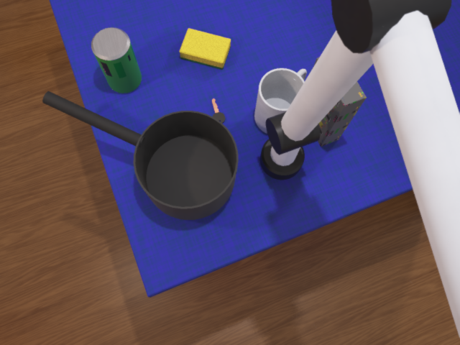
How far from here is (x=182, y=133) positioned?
2.603ft

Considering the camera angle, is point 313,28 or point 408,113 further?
point 313,28

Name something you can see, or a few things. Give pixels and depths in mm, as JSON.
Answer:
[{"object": "key", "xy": [217, 113], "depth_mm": 821}, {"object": "can", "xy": [116, 60], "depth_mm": 726}]

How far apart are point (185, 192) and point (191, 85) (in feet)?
0.723

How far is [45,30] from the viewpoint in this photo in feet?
5.432

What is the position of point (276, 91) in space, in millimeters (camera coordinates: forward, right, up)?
(810, 88, 153)

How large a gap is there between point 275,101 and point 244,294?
744 mm

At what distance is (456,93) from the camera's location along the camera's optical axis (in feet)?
2.784

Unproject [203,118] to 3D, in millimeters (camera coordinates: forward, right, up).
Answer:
(733, -45, 92)

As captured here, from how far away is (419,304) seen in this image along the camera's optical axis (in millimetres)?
1357

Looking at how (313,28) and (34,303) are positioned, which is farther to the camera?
(34,303)

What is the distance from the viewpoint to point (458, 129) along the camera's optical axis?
0.303m

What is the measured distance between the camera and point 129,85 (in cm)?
80.8

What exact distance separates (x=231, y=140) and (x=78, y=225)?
2.925ft

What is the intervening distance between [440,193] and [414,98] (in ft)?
0.229

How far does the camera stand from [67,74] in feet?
5.237

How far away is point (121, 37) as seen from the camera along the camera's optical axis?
0.733 meters
